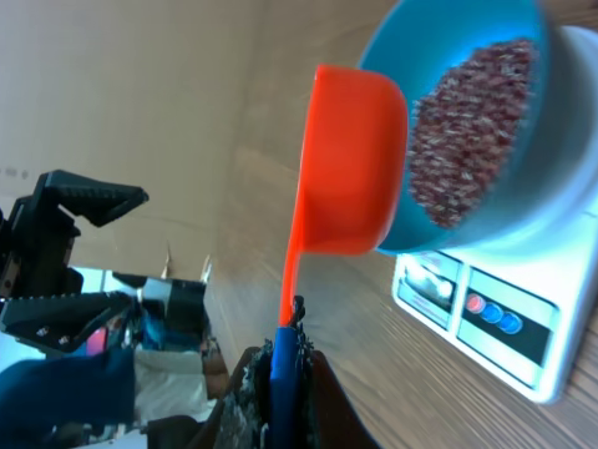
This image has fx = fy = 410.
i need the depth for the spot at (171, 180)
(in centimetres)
96.9 cm or so.

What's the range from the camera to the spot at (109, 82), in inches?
I'd estimate 33.3 in.

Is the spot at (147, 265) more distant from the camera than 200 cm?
nope

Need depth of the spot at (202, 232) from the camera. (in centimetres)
Estimated at 103.9 cm.

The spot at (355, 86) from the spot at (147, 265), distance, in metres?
About 0.976 m apart.

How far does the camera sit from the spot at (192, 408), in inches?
The spot at (192, 408) sits about 83.2 in away.

